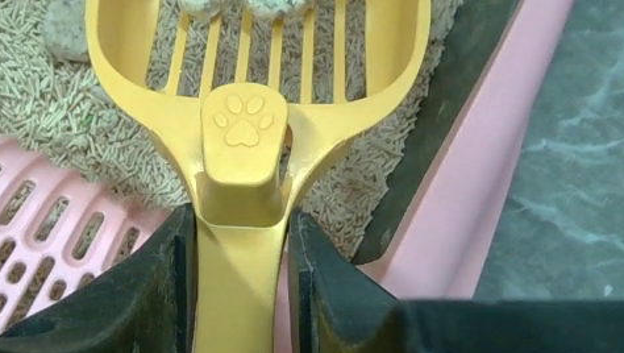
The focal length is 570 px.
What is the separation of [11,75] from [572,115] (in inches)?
10.37

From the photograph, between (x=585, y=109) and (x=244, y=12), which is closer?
(x=244, y=12)

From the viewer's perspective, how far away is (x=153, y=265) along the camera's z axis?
0.335 feet

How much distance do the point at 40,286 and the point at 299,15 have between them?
0.118 m

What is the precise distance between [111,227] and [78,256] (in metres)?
0.013

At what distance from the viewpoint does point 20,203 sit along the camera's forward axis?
0.561 feet

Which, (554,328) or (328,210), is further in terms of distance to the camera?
(328,210)

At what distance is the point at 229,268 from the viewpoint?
0.128 m

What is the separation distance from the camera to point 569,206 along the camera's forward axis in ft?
0.927

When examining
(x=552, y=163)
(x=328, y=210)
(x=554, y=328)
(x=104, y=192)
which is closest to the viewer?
(x=554, y=328)

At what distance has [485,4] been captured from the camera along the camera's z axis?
0.251 meters

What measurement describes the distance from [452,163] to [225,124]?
78mm

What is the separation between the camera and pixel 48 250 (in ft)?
0.539

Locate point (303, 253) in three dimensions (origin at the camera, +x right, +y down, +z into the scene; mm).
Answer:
(-2, 15, 111)

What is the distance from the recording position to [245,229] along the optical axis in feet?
0.435

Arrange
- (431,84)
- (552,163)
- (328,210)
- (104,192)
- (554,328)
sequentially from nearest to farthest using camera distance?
1. (554,328)
2. (104,192)
3. (328,210)
4. (431,84)
5. (552,163)

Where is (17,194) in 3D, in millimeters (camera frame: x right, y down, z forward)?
(-92, 6, 172)

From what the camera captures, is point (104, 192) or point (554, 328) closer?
point (554, 328)

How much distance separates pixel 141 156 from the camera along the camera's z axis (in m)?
0.236

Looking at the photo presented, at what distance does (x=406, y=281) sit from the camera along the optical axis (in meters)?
0.172

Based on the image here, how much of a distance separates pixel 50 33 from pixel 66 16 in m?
0.011

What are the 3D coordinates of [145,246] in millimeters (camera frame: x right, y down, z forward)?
(-34, 14, 116)
